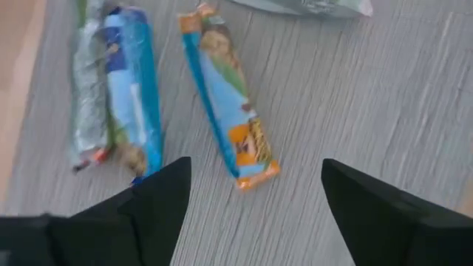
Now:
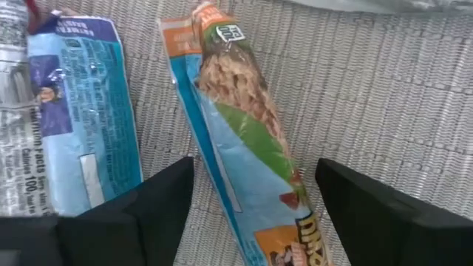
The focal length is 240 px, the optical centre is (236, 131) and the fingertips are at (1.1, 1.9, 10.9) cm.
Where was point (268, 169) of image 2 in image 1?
[235, 91]
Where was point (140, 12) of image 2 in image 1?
[162, 8]
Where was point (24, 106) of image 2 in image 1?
[97, 57]
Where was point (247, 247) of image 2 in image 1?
[223, 141]
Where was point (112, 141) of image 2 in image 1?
[146, 79]
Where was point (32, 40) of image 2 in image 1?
[107, 18]
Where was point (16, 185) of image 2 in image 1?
[87, 103]
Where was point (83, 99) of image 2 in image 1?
[133, 52]
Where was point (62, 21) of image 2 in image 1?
[122, 9]
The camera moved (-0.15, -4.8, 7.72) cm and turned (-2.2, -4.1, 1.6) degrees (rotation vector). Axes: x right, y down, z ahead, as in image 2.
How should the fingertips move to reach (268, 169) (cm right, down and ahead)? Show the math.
In image 1: (235, 91)
Lens distortion: small
Without the rotation = (235, 91) rotated by (2.2, 4.1, -1.6) degrees = (251, 81)
Parallax in y = 81 − 169 = -88 px
Pixels from centre = 81 − 131 = -50 px
Depth = (focal length × move down − pixels from centre × move ahead) / parallax = (240 × (-4.8) − (-50) × 7.72) / (-88) = (-1152 − (-386)) / (-88) = -766 / (-88) = 8.7 cm
Right of the camera = (x − centre x) × depth / focal length = (268 − 236) × 8.7 / 240 = 1.2 cm
Down from the camera = (y − centre y) × depth / focal length = (169 − 131) × 8.7 / 240 = 1.4 cm
From the fingertips = (right, down, depth) − fingertips = (1.2, 1.4, 8.7) − (1.1, 1.9, 10.9) = (0.1, -0.5, -2.2) cm
Between the fingers? maybe
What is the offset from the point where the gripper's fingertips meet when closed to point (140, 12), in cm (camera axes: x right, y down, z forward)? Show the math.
In image 1: (162, 8)
Lens distortion: small
Without the rotation = (162, 8) rotated by (2.2, 4.1, -1.6) degrees = (176, 1)
Parallax in x = 176 − 140 = 36 px
Pixels from centre = 176 − 236 = -60 px
Depth = (focal length × move right − pixels from centre × move ahead) / parallax = (240 × (-0.15) − (-60) × 7.72) / 36 = (-36 − (-463.2)) / 36 = 427.2 / 36 = 11.9 cm
Right of the camera = (x − centre x) × depth / focal length = (140 − 236) × 11.9 / 240 = -4.8 cm
Down from the camera = (y − centre y) × depth / focal length = (12 − 131) × 11.9 / 240 = -5.9 cm
From the fingertips = (right, down, depth) − fingertips = (-4.8, -5.9, 11.9) − (1.1, 1.9, 10.9) = (-5.9, -7.8, 1.0) cm
Between the fingers? no
